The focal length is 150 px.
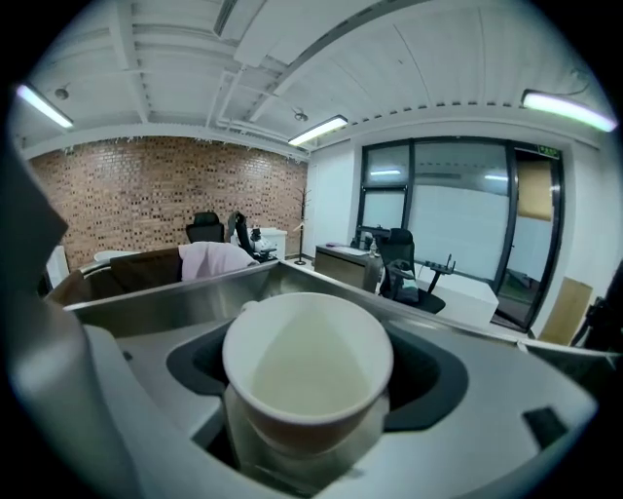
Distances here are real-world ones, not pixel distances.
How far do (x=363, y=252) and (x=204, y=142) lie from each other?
11.151ft

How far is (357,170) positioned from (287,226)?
208.5 centimetres

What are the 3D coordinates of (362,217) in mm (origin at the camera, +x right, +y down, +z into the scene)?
(1096, -640, 2896)

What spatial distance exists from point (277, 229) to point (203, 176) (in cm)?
196.3

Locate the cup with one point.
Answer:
[307, 357]

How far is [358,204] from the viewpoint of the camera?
286.2 centimetres

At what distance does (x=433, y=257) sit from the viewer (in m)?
2.016

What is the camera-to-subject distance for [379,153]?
2.478 m

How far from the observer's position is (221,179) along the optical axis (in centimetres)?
249.5

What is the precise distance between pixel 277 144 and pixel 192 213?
2.314 meters

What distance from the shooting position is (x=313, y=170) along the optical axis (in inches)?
134.68

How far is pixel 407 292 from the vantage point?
46.63 inches

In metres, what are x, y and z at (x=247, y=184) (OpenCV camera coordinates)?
(-1.304, -1.360, 2.843)

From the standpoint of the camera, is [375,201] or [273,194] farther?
[273,194]

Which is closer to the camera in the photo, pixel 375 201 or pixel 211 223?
pixel 211 223

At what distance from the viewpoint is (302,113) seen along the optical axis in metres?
1.737

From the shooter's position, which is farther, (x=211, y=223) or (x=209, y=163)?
(x=209, y=163)

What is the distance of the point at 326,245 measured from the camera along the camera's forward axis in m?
2.164
